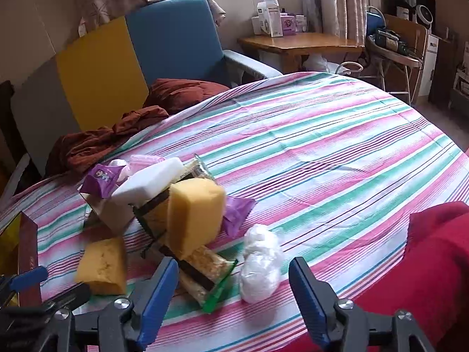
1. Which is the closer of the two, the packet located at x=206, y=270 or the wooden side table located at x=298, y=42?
The packet
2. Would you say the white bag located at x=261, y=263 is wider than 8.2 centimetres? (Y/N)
N
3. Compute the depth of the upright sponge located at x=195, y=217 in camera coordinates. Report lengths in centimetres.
~20.2 centimetres
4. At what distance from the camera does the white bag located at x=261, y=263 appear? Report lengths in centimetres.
~18.9 centimetres
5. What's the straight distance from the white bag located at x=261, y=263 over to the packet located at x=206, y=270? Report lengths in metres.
~0.058 metres
